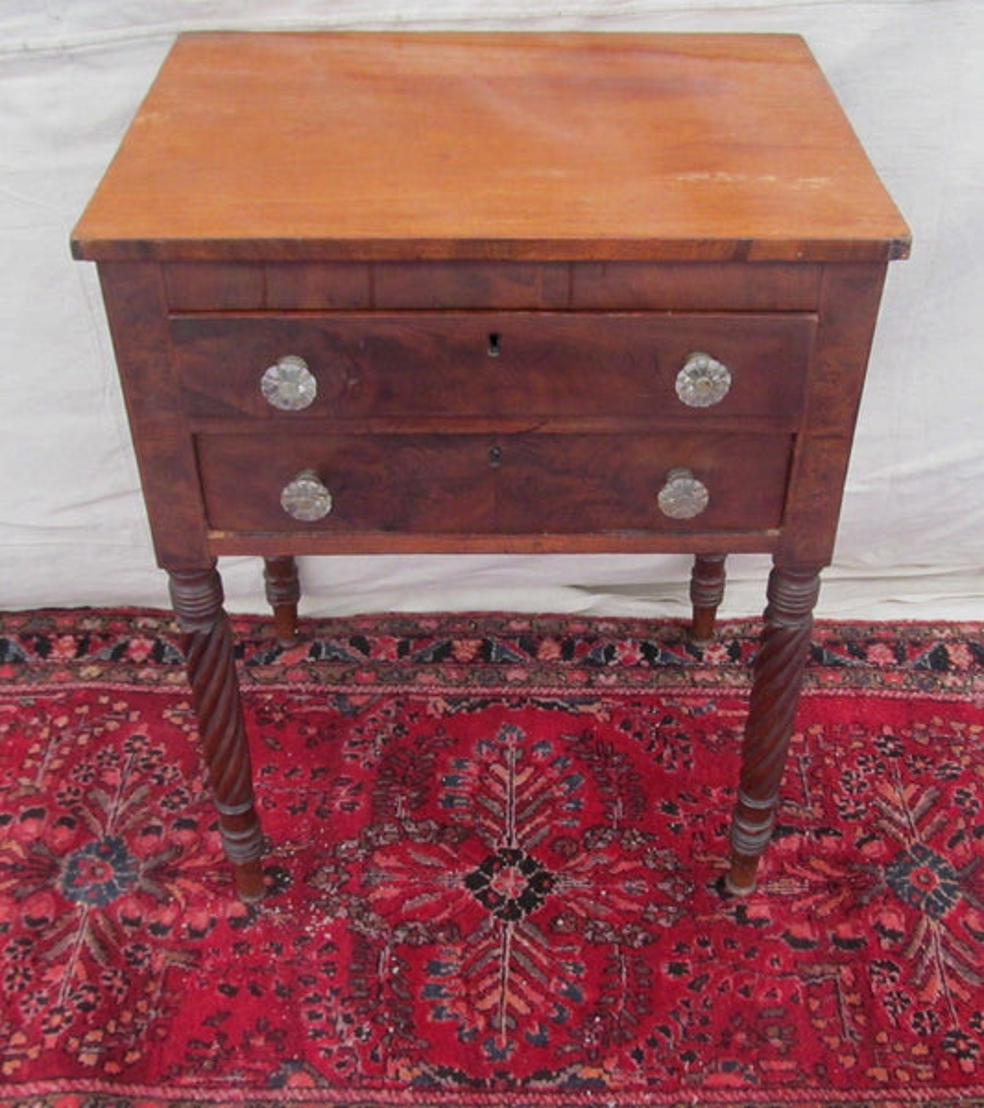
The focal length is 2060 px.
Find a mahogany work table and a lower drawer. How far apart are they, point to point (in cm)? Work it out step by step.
Mahogany work table: at (493, 329), depth ≈ 142.9 cm
Lower drawer: at (497, 482), depth ≈ 151.7 cm
Offset in the image plane ≈ 10.3 cm
Depth offset = 151.7 - 142.9 = 8.8 cm
Distance = sqrt(offset in the image plane^2 + depth offset^2) = sqrt(10.3^2 + 8.8^2) = 13.5 cm
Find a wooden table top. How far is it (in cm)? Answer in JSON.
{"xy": [486, 152], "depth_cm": 149.7}
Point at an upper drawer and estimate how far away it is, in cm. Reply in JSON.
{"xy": [497, 362], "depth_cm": 144.7}
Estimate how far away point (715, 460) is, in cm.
150.6
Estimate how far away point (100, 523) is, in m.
2.065
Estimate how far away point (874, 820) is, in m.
1.885
